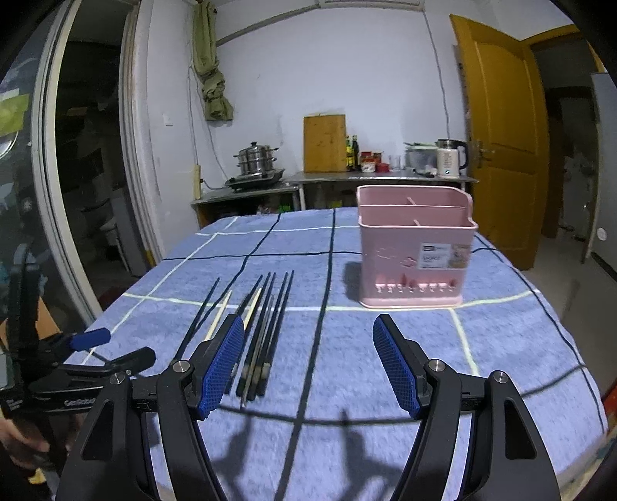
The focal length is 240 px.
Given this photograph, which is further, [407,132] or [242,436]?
[407,132]

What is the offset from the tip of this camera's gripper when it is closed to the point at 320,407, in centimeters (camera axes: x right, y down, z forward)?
(1.1, 9.0, 4.6)

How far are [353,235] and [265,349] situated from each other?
0.34 meters

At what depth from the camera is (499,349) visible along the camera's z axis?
0.598 ft

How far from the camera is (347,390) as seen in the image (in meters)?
0.19

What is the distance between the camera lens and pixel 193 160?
1383mm

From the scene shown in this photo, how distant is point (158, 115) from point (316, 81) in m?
1.12

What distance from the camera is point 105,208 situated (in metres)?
2.27

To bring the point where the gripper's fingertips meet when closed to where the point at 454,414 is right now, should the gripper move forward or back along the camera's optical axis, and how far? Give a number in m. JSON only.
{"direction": "back", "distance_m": 0.082}

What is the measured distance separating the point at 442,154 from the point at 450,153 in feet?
0.18

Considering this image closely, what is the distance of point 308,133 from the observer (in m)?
1.56

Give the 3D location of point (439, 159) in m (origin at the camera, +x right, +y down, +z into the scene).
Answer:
(0.784, -0.590, 1.152)

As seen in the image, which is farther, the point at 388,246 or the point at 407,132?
the point at 407,132

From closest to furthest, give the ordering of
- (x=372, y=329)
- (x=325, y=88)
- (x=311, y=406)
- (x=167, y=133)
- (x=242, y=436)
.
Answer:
(x=242, y=436), (x=311, y=406), (x=372, y=329), (x=167, y=133), (x=325, y=88)

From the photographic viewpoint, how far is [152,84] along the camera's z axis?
2.882 feet

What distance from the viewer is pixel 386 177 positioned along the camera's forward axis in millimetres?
1215

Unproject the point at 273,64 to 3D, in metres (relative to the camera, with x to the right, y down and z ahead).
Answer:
(-0.249, -1.497, 1.350)

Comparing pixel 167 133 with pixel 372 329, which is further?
pixel 167 133

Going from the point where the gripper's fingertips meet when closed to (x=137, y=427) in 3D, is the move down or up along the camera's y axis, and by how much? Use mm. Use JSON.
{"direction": "down", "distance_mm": 21}

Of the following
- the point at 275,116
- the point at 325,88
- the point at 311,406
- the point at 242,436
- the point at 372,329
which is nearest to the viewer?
the point at 242,436

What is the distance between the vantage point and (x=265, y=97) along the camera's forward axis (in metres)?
1.49

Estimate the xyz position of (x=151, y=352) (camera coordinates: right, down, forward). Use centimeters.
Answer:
(-13.3, 8.1, 16.1)

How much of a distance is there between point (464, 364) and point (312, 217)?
53.5cm

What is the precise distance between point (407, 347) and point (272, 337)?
0.20m

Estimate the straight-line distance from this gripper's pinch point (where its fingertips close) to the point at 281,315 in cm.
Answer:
17.5

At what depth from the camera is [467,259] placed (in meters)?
0.24

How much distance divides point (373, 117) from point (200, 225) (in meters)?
1.46
